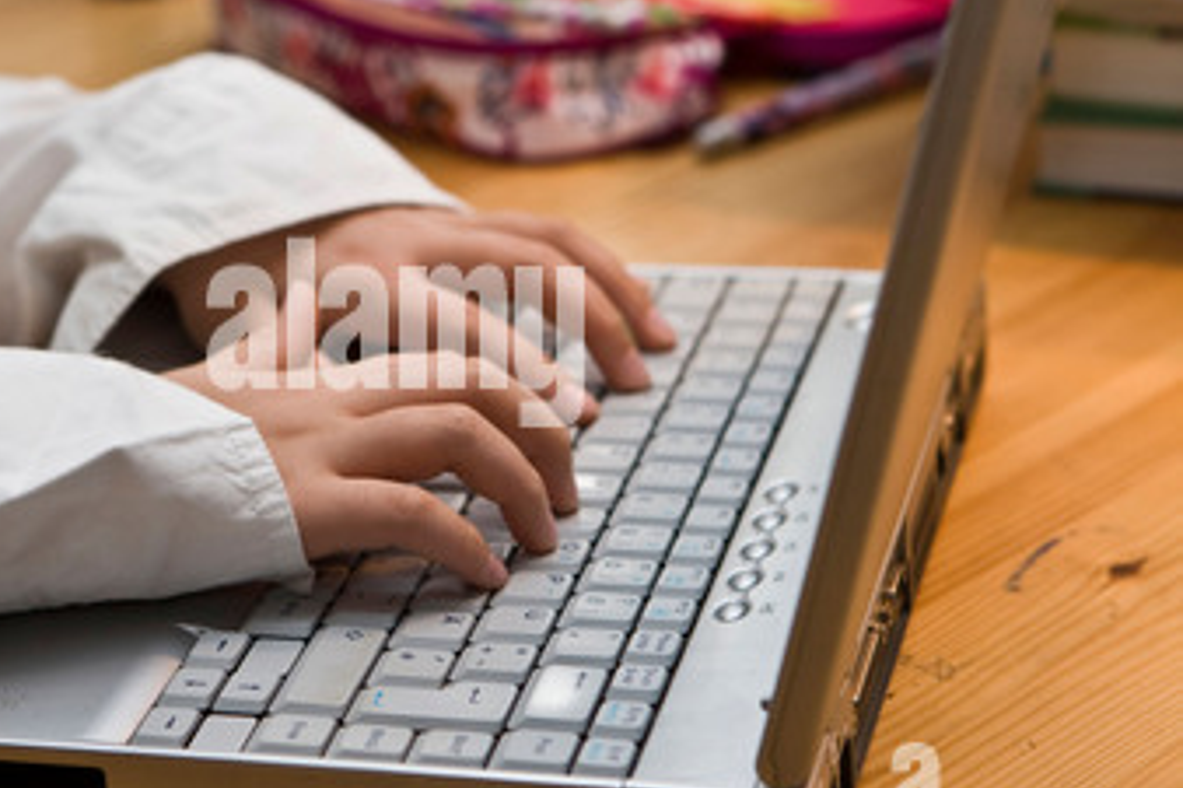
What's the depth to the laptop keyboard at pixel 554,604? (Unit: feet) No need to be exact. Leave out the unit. 3
